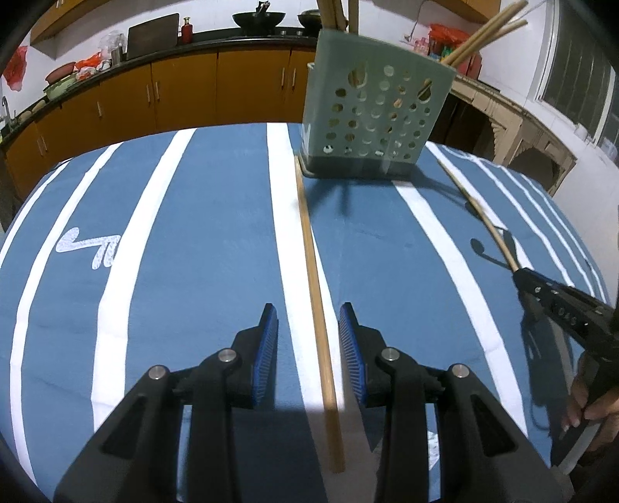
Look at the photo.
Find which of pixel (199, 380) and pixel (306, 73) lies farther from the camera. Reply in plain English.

Of pixel (199, 380) and pixel (306, 73), the one farther from the camera is pixel (306, 73).

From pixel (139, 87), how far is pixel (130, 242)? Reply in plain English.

distance from pixel (139, 87) to pixel (130, 242) is roughly 54.5 inches

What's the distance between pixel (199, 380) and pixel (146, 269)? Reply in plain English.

A string stretched from pixel (199, 380) to pixel (146, 269) would measure 4.6 inches.

